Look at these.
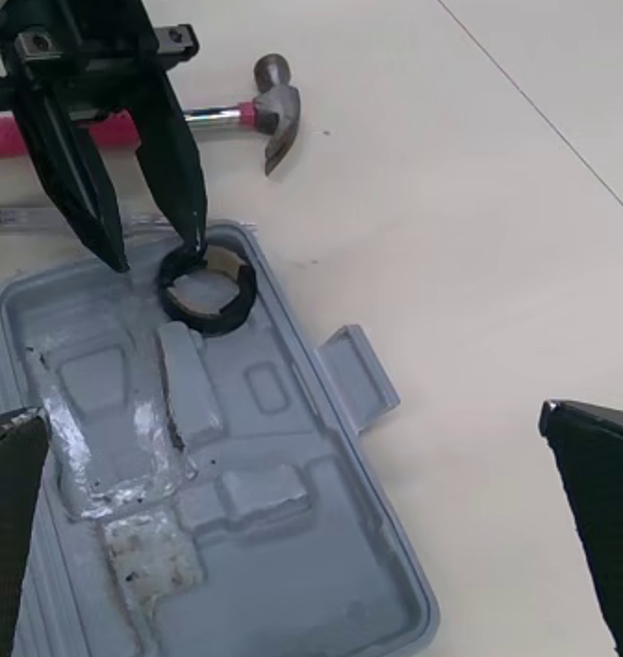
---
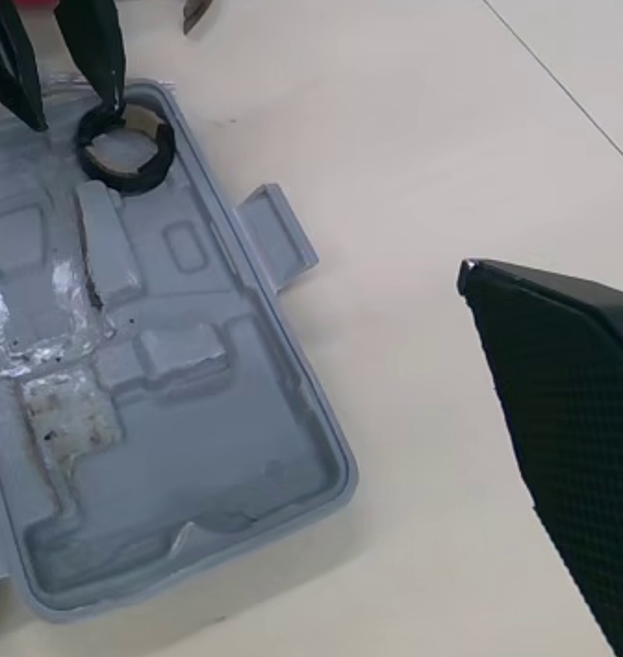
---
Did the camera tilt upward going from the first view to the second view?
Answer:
no
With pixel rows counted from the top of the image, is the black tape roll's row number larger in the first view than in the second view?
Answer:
yes
